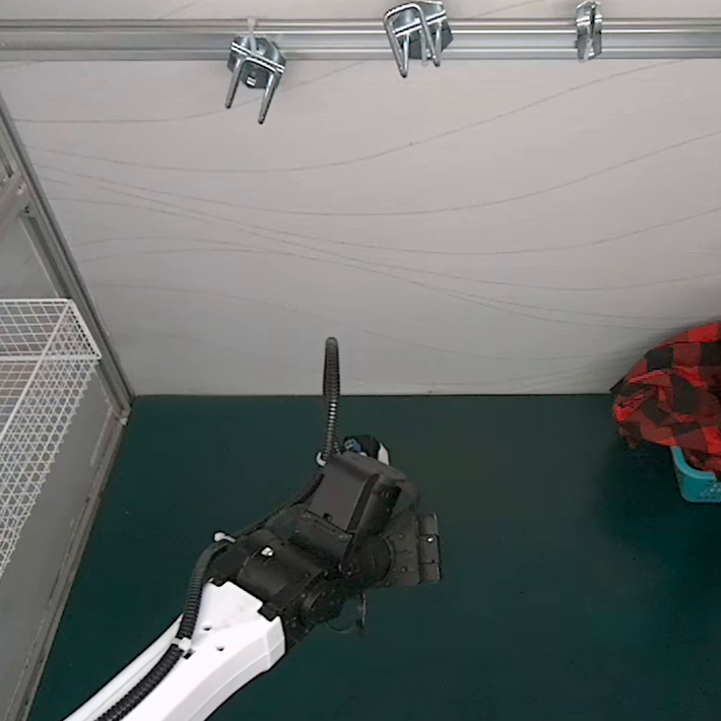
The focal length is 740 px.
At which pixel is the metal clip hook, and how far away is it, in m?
(589, 40), 0.804 m
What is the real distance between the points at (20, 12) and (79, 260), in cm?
32.9
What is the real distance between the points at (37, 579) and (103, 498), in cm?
15.0
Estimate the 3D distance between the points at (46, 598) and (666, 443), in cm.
89.4
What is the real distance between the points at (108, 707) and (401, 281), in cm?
78.0
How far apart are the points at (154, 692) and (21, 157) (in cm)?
79.7
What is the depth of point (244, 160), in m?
0.967
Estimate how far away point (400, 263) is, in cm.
108.4
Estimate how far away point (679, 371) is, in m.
1.073
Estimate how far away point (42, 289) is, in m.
1.073
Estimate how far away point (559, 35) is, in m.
0.812
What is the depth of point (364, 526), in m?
0.604
